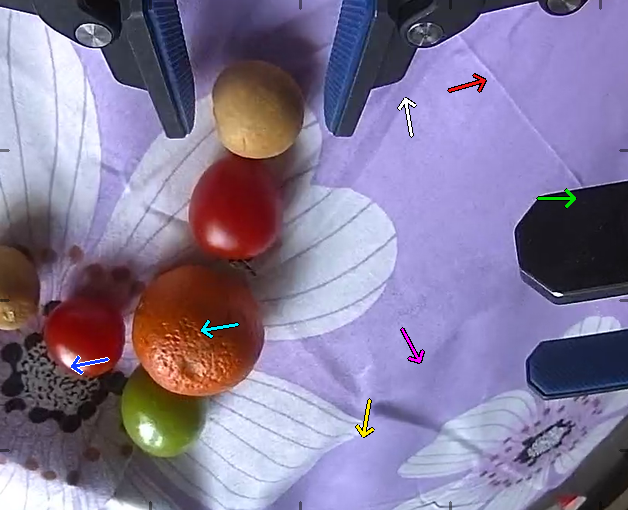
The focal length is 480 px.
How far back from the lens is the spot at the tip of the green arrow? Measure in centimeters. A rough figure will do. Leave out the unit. 7
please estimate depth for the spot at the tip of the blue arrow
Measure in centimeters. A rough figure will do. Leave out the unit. 14
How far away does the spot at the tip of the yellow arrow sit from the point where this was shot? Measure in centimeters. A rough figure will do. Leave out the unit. 20
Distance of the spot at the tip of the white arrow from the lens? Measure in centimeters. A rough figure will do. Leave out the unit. 13
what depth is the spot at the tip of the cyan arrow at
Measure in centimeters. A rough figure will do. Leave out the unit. 13
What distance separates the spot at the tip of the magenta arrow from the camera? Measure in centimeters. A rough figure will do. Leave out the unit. 17
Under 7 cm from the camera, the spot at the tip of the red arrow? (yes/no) no
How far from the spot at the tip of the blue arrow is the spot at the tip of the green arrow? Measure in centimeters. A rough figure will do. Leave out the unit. 15
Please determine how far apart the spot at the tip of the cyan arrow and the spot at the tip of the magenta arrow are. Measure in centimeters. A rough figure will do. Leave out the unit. 8
